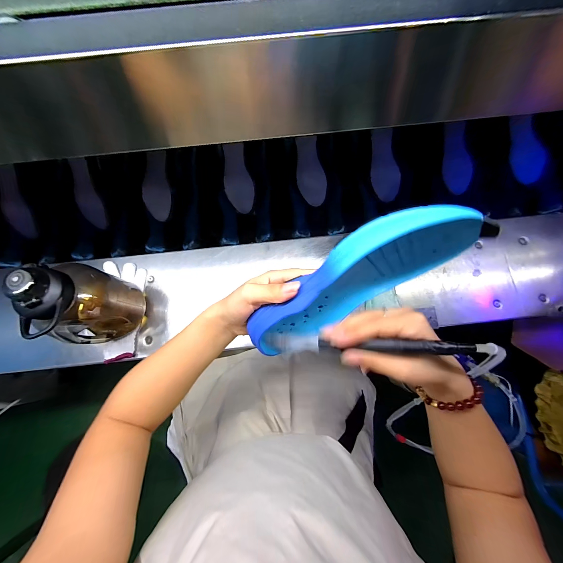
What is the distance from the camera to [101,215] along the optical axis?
2.067 feet

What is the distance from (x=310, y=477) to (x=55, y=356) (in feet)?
1.85

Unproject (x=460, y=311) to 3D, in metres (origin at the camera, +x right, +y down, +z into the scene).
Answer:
(0.399, 0.068, 0.555)

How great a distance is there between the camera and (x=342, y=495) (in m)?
0.22

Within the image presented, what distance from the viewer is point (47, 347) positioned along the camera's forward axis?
51.3 centimetres

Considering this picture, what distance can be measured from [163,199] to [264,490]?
62.6cm

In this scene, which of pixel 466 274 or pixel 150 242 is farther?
pixel 150 242

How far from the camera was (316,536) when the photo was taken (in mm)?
175

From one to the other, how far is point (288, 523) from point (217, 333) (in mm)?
177

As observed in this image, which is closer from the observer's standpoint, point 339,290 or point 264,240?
point 339,290

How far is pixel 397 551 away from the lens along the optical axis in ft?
0.65

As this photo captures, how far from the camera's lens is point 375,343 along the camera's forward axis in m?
0.22

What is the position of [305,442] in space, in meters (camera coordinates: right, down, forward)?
(0.029, 0.193, 0.297)

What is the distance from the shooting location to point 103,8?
20.7 cm

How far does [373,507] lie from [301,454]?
0.08 metres

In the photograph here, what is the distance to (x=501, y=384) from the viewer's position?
36.3 cm

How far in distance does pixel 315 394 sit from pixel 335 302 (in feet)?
0.82

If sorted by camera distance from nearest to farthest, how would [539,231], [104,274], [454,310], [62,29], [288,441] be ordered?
[62,29]
[288,441]
[104,274]
[454,310]
[539,231]

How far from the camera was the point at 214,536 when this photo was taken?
0.17 metres

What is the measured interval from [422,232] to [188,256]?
0.49 meters

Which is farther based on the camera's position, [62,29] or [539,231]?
[539,231]

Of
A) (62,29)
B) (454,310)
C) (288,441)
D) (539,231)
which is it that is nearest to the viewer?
(62,29)

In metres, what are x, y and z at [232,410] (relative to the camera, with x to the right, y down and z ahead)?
(-0.085, 0.224, 0.432)
